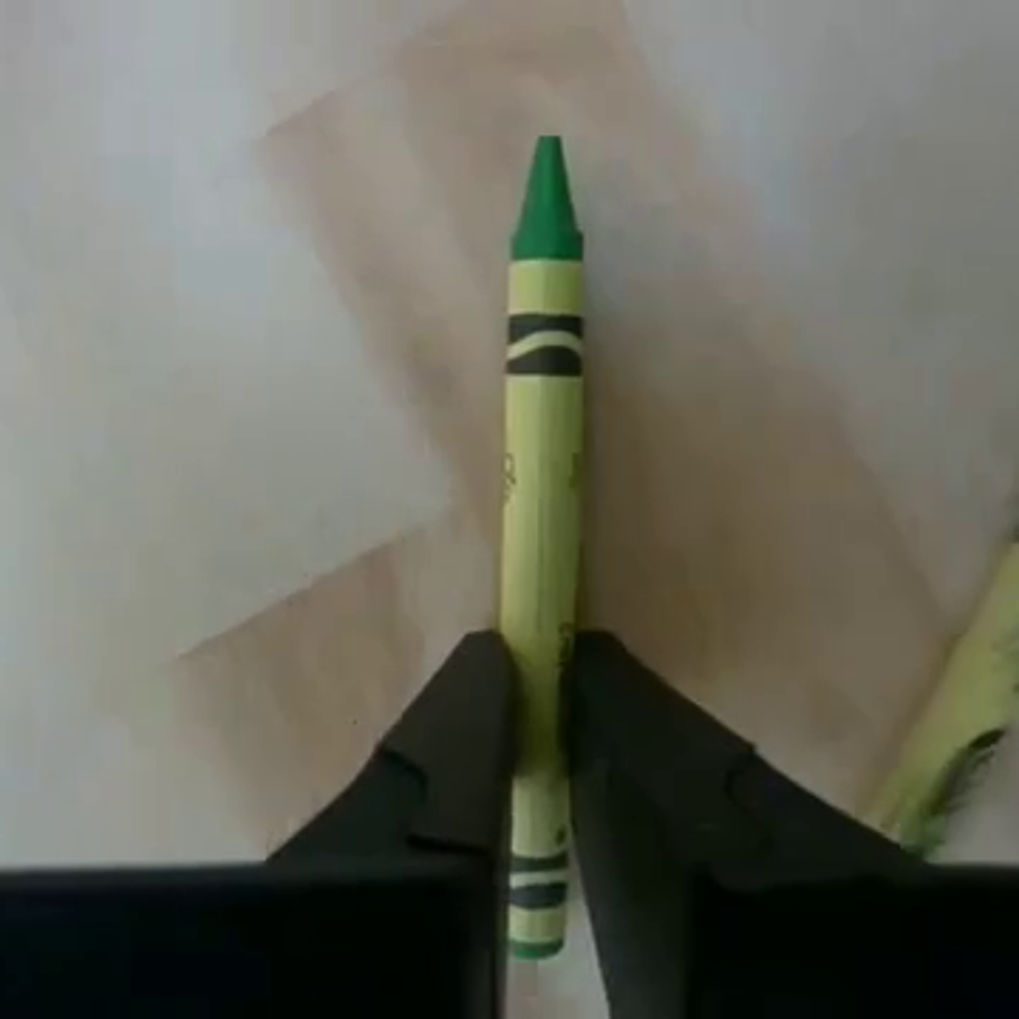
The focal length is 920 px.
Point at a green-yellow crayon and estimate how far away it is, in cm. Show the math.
Location: (530, 397)
Opposite edges: (530, 958), (551, 137)
Apparent span = sqrt((551 - 530)^2 + (958 - 137)^2) = 821 px
Actual span: about 9.0 cm
Distance from the camera = focal length * actual span / apparent span = 920 * 9.0 / 821 = 10.1 cm
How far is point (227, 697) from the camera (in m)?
0.114
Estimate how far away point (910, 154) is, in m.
0.098
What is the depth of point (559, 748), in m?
0.094
